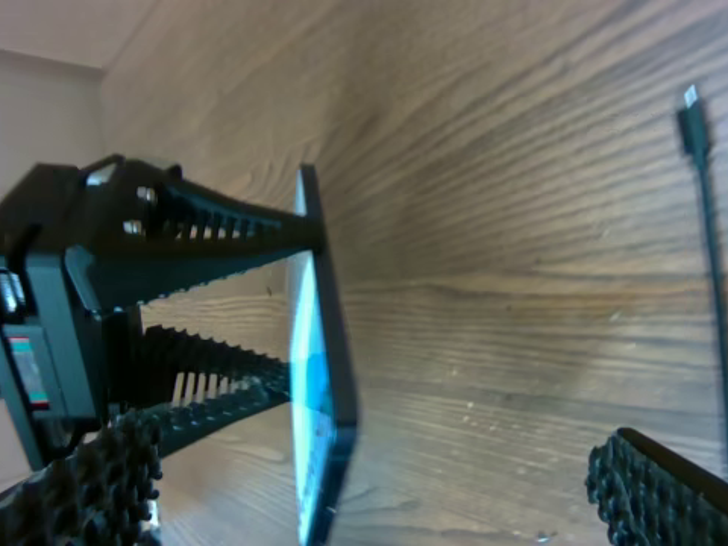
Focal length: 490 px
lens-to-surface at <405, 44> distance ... 323 mm
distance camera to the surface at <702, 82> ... 200 mm
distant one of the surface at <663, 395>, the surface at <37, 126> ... The surface at <37, 126>
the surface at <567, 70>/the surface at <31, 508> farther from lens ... The surface at <567, 70>
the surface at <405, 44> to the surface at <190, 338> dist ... 229 mm
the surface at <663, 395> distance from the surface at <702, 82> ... 141 mm
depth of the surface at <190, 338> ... 239 mm
